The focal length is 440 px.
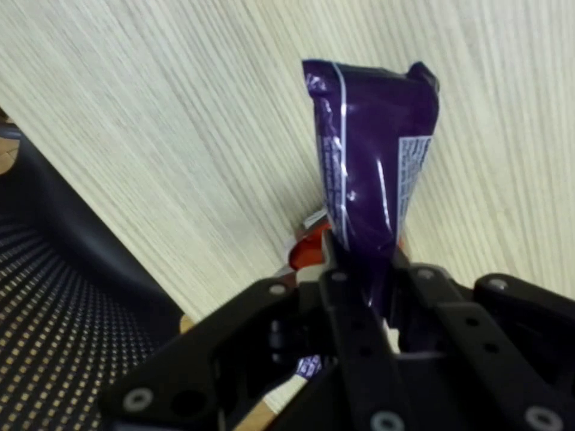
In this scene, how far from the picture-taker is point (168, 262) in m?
0.334

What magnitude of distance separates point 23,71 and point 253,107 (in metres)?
0.136

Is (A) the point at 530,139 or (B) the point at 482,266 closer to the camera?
(A) the point at 530,139

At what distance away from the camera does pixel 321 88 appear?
119 millimetres

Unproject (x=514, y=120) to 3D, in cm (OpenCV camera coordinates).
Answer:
(14.1, -5.9, 27.7)

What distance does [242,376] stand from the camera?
0.353 feet

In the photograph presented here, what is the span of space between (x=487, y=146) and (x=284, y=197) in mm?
136

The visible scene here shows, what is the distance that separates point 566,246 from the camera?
33.4 centimetres

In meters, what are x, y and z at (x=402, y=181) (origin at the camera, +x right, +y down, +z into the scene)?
(0.034, -0.010, 0.131)

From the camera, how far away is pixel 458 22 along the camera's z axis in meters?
0.244

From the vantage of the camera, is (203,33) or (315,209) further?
(315,209)

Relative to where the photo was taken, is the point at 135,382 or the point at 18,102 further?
the point at 18,102

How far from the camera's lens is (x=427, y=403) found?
3.37 inches

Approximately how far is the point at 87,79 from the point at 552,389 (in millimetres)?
269

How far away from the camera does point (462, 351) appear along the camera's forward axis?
9.1 centimetres

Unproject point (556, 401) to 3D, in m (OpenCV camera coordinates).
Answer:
(0.046, 0.032, 0.076)

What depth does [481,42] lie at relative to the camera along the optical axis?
0.250 metres

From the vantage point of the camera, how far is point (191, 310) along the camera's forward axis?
1.188 feet

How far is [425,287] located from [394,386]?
0.161ft

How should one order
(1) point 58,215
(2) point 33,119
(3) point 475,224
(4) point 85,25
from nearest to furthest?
(4) point 85,25 < (2) point 33,119 < (3) point 475,224 < (1) point 58,215

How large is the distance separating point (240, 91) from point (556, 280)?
28.6cm

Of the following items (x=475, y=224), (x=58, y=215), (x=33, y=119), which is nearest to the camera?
(x=33, y=119)

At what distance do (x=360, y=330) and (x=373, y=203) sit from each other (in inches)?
1.79
